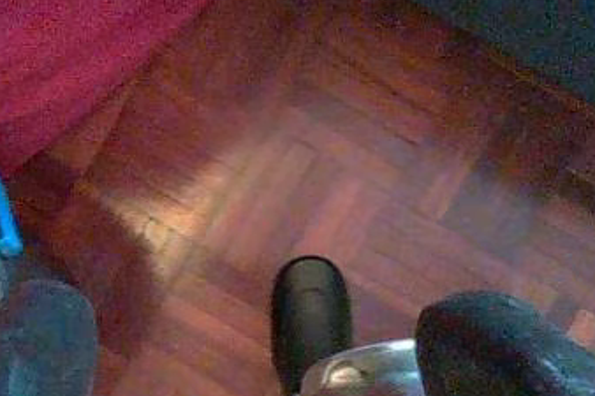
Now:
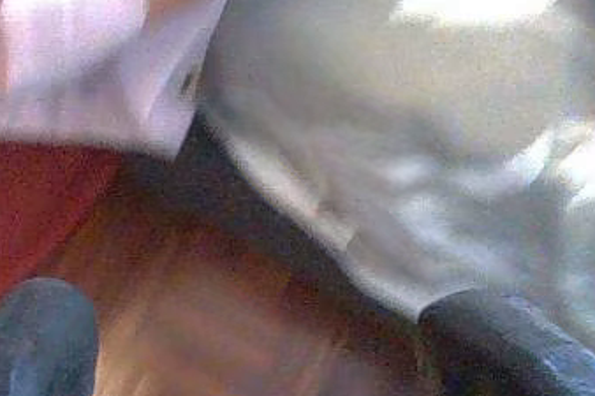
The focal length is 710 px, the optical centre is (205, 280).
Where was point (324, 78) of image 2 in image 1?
out of view
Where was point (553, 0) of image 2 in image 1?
out of view
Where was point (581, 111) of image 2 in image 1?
out of view
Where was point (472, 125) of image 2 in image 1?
out of view
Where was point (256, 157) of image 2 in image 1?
out of view
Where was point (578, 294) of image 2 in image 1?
out of view
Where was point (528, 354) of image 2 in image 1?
on the gripper
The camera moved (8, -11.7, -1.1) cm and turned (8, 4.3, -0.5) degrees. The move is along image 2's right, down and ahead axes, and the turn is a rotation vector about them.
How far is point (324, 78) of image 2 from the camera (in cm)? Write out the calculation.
Match in image 1: out of view, so can't triangulate
Estimated depth ≈ 30.1 cm
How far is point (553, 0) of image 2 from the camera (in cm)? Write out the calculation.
Match in image 1: out of view, so can't triangulate
Estimated depth ≈ 25.3 cm
